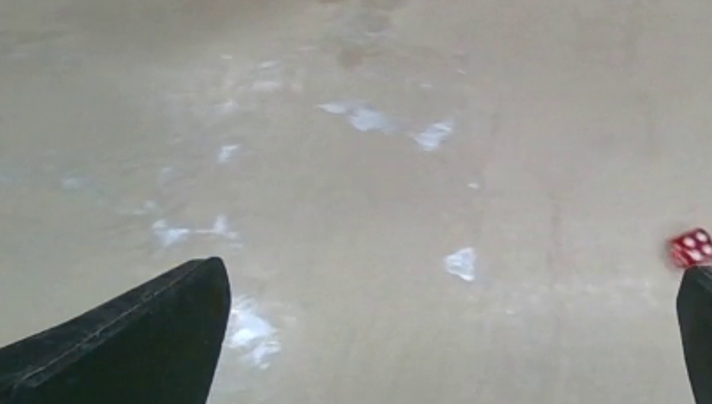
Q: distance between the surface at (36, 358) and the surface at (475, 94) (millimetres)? Approx. 338 millimetres
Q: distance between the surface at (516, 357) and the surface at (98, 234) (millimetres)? Approx. 218 millimetres
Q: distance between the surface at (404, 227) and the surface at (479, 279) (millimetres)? Approx. 47 millimetres
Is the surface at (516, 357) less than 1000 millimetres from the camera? Yes
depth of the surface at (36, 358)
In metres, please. Approx. 0.103 metres
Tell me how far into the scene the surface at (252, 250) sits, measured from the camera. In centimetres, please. Approx. 40.3 centimetres
